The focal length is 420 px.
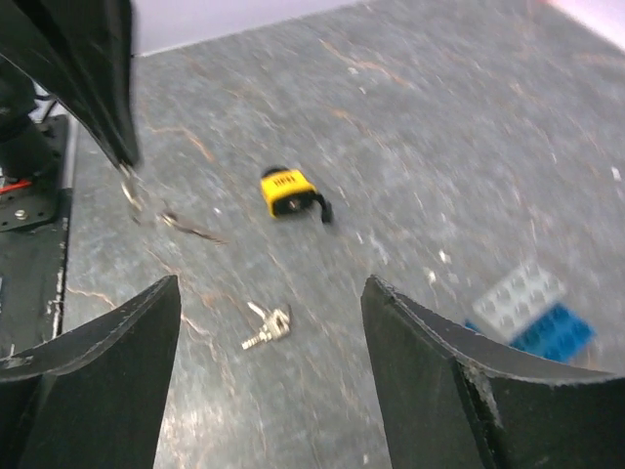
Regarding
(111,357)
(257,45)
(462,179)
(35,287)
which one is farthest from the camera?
(257,45)

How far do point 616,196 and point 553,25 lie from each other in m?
0.32

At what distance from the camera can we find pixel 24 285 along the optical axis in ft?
1.28

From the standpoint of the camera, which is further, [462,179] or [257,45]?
[257,45]

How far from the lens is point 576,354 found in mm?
332

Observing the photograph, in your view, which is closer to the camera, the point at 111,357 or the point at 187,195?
the point at 111,357

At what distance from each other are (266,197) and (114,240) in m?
0.16

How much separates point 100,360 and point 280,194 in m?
0.34

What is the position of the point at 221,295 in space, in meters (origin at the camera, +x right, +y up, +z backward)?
(-0.083, -0.055, -0.376)

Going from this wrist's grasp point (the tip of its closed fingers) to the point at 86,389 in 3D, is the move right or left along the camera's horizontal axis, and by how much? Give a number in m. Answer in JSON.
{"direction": "left", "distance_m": 0.025}

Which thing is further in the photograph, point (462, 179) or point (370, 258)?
point (462, 179)

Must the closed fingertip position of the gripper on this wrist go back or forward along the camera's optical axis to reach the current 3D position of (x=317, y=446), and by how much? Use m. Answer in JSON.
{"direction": "forward", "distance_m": 0.149}

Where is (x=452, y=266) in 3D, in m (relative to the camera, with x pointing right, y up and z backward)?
(0.123, -0.028, -0.384)

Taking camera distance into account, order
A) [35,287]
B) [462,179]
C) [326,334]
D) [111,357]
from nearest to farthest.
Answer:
[111,357]
[326,334]
[35,287]
[462,179]

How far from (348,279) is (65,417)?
32.4 centimetres

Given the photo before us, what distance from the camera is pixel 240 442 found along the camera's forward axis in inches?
11.85

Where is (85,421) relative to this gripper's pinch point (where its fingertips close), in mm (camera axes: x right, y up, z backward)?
(-25, -16, 78)

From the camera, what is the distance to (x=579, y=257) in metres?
0.38

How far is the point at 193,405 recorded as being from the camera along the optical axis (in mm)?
318

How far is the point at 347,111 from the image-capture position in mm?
527

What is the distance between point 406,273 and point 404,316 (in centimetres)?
28.3

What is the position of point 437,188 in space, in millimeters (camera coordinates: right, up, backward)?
(126, 47, -442)

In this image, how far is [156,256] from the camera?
0.41 m

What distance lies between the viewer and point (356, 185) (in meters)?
0.45

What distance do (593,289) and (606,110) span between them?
9.75 inches

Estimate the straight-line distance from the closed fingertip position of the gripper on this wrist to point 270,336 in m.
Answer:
0.21

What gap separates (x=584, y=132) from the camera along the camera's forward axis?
479mm
